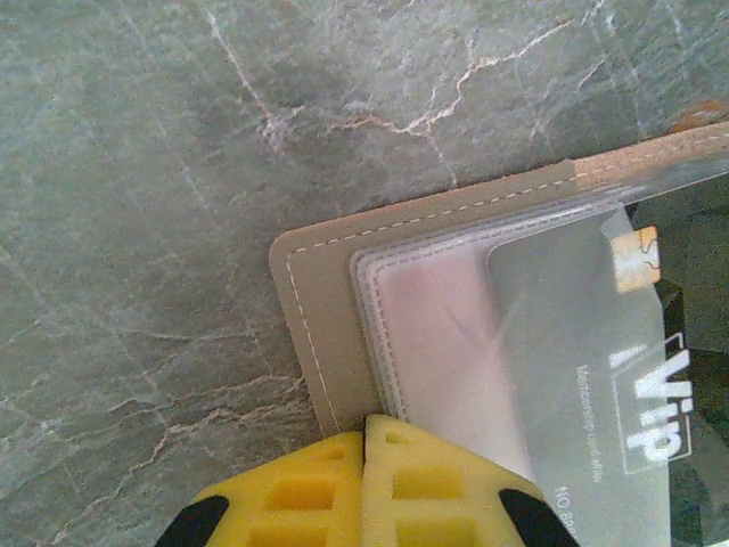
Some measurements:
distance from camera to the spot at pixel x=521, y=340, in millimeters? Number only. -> 84
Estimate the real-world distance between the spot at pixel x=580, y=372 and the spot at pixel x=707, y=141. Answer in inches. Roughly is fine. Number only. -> 2
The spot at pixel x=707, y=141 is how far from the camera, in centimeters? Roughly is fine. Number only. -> 9
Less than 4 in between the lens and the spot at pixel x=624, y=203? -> Yes.
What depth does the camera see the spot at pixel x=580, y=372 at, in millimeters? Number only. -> 86
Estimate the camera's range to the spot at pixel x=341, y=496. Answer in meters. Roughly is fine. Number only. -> 0.06
